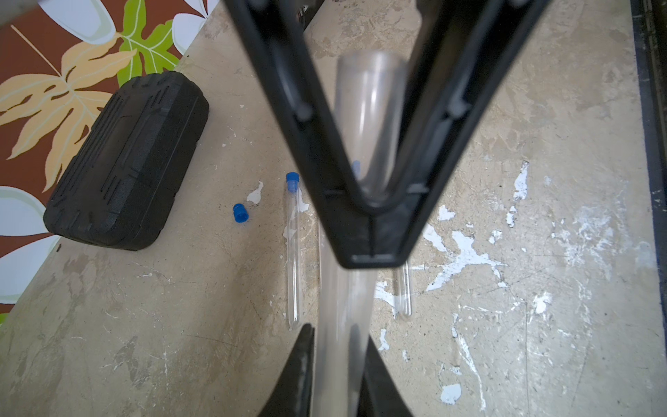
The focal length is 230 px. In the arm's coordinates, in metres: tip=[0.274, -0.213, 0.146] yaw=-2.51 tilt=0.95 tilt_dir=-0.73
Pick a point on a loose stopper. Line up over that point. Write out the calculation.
Loose stopper: at (240, 213)
Going straight down, the gripper lands at: (374, 331)
Error right in the image: about -0.150 m
Error up in the image: about 0.120 m
Image right, in the arm's axes = (cos(yaw), sin(yaw)) = (cos(-2.51), sin(-2.51)) = (-0.807, -0.590)
Image up, in the arm's axes = (-sin(yaw), cos(yaw)) = (0.590, -0.807)
Move = error right * image right + error up * image up = -0.150 * (-0.807, -0.590) + 0.120 * (0.590, -0.807) = (0.192, -0.008) m
New position = tip + move = (0.274, -0.213) + (0.192, -0.008) = (0.466, -0.221) m
Length of the move = sqrt(0.192^2 + (-0.008)^2) = 0.192 m
Lined up already (within 0.02 m)? 0.192 >= 0.02, so no
